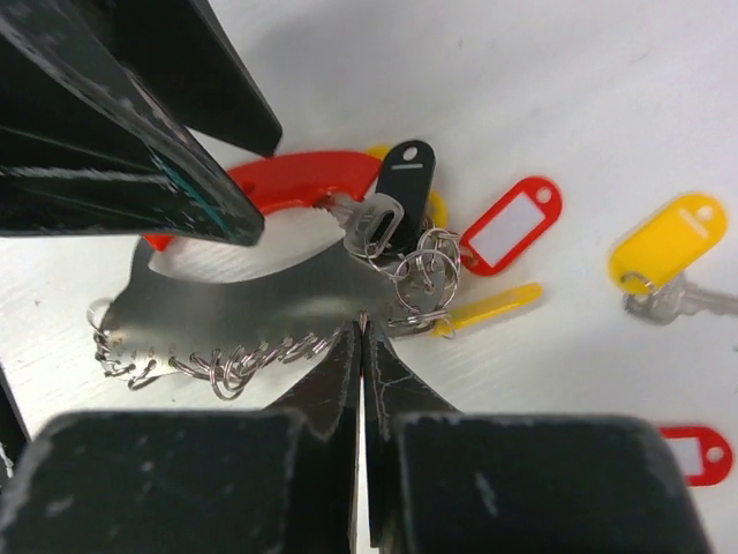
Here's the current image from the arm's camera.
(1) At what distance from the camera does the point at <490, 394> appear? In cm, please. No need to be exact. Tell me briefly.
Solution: The depth of the point at <490, 394> is 19 cm.
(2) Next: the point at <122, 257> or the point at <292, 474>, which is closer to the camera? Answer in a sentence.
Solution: Looking at the point at <122, 257> and the point at <292, 474>, what sits nearer the lens is the point at <292, 474>.
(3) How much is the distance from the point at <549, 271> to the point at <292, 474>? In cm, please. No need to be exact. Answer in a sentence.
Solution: Measured point to point, the point at <549, 271> and the point at <292, 474> are 17 cm apart.
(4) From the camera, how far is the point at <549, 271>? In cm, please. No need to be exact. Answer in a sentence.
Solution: The photo places the point at <549, 271> at a depth of 18 cm.
